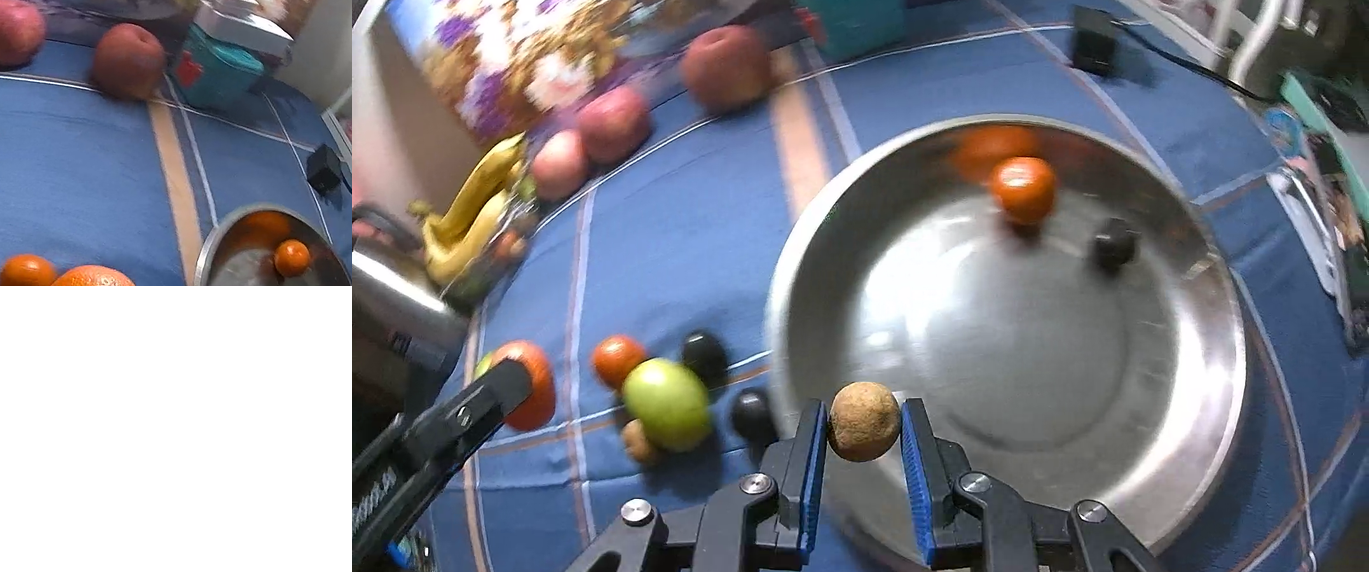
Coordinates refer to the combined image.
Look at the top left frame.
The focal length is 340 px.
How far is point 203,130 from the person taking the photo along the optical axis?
38.9 cm

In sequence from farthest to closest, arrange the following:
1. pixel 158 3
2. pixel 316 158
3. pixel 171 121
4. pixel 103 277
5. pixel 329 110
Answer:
pixel 329 110
pixel 316 158
pixel 158 3
pixel 171 121
pixel 103 277

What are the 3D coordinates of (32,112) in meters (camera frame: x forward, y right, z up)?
(0.281, -0.126, 0.030)

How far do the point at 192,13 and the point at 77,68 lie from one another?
16.9 centimetres

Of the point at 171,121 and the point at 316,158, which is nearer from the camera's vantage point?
the point at 171,121

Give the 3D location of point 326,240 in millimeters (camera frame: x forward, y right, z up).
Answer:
(336, 172, -95)

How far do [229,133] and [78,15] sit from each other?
22.9 centimetres

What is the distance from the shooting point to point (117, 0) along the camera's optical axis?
0.37 meters

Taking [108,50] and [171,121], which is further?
[171,121]

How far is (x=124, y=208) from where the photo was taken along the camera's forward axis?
262 millimetres

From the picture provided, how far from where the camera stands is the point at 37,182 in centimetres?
23.7

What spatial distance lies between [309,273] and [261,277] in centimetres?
7.7

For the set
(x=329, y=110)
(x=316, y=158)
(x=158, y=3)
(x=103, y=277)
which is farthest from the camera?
(x=329, y=110)

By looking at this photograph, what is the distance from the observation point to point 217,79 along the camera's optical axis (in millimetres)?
391

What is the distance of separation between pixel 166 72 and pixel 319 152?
251mm

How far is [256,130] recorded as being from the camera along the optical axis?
46.2 cm

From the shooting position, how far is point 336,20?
57.9 centimetres

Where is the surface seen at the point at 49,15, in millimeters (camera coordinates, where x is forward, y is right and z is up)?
(354, -136, 155)

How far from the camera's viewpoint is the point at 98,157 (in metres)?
0.28

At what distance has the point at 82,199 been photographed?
248mm

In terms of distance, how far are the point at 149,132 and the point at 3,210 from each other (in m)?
0.17

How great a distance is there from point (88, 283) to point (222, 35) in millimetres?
325
